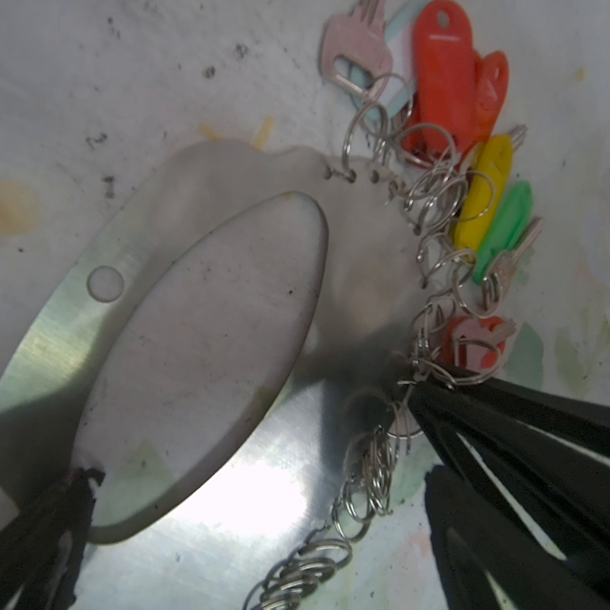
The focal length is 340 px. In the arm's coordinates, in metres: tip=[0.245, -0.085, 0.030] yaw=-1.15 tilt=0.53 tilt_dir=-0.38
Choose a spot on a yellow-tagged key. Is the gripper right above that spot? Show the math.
Yellow-tagged key: at (493, 166)
Going straight down, the gripper lands at: (231, 450)
Error right in the picture ≈ 0.109 m
Error up in the picture ≈ 0.094 m
Picture right, in the arm's axes = (cos(yaw), sin(yaw)) = (cos(-1.15), sin(-1.15)) = (0.408, -0.913)
Picture up, in the arm's axes = (-sin(yaw), cos(yaw)) = (0.913, 0.408)
Move = error right × picture right + error up × picture up = 0.109 × (0.408, -0.913) + 0.094 × (0.913, 0.408) = (0.130, -0.061) m
Target = tip + move = (0.245, -0.085) + (0.130, -0.061) = (0.375, -0.146) m
Length of the move = √(0.130² + (-0.061)²) = 0.144 m
Lined up (within 0.02 m)? 0.144 ≥ 0.02, so no
